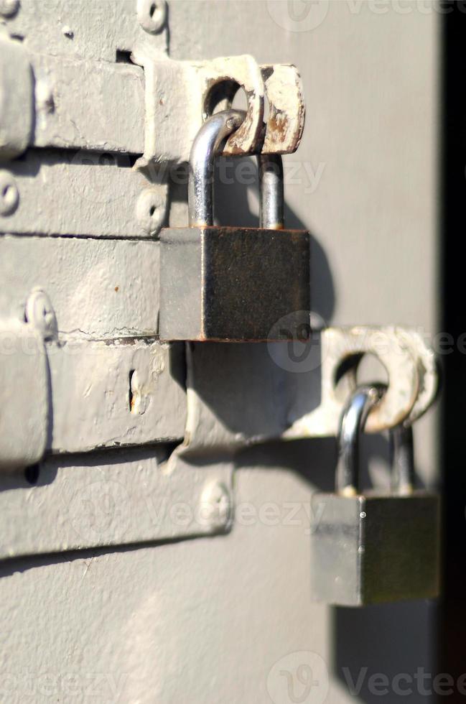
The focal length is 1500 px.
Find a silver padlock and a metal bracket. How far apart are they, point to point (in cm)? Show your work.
Silver padlock: pixel (234, 261), depth ≈ 50.9 cm
Metal bracket: pixel (213, 93), depth ≈ 53.4 cm
Difference in the image plane ≈ 6.2 cm
Depth difference = 53.4 - 50.9 = 2.5 cm
Distance = √(difference in the image plane² + depth difference²) = √(6.2² + 2.5²) = 6.7 cm
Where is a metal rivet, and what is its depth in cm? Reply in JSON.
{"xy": [41, 313], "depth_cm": 49.9}
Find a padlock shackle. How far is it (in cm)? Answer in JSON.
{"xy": [206, 163], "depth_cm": 50.6}
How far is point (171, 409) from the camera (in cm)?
54.3
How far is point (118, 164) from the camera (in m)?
0.52
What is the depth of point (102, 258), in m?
0.52
